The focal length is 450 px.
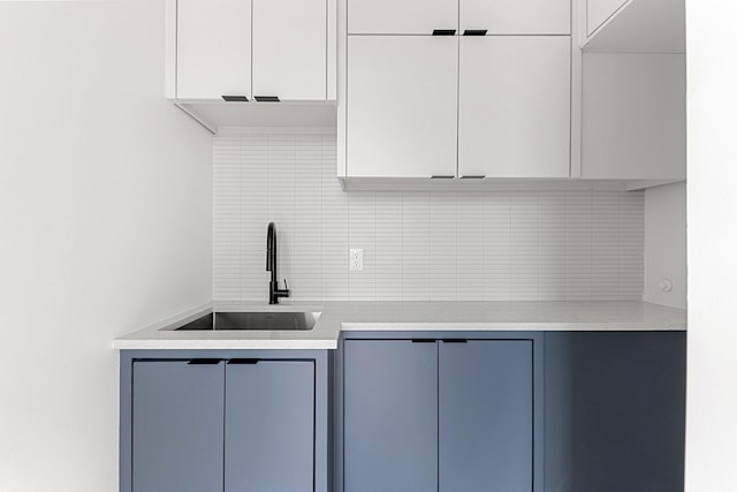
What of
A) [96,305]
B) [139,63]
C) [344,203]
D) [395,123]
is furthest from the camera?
[344,203]

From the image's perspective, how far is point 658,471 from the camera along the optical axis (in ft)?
5.46

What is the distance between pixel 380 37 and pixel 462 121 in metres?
0.48

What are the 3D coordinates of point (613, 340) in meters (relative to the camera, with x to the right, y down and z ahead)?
(0.90, 0.35, 1.64)

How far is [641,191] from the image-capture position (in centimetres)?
222

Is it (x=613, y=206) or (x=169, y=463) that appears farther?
(x=613, y=206)

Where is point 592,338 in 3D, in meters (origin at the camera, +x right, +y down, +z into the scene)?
(0.82, 0.34, 1.64)

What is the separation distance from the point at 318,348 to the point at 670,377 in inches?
51.8

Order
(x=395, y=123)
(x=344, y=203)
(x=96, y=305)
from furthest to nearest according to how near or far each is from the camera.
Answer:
(x=344, y=203)
(x=395, y=123)
(x=96, y=305)

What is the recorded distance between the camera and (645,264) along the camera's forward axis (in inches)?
87.5

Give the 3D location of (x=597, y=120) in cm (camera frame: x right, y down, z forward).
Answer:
(94, -52, 185)

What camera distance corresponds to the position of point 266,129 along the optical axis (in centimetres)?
220

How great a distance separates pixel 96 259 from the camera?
125cm

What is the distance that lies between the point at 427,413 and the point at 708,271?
1.23 m

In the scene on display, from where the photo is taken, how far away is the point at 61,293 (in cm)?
111

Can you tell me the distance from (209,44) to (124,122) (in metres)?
0.55

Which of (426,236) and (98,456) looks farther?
(426,236)

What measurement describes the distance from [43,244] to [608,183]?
218 centimetres

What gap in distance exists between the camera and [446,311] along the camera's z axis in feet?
6.15

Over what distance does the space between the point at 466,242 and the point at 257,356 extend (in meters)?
1.22

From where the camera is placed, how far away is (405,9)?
1817 millimetres

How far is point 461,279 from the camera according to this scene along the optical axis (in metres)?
2.22
